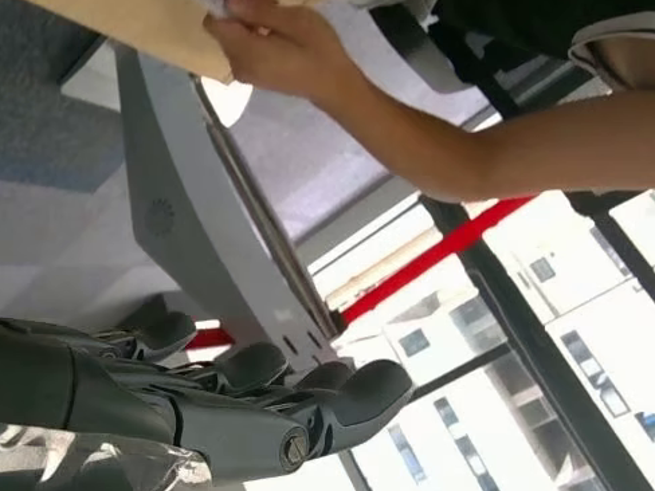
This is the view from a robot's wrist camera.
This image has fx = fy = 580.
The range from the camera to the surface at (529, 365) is 334 cm.
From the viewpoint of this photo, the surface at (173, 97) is 146 cm away.
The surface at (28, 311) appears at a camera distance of 271 cm.
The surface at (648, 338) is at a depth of 317 cm.
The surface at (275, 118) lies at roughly 229 cm from the camera.
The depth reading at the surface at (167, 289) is 337 cm.
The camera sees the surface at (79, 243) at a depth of 236 cm.
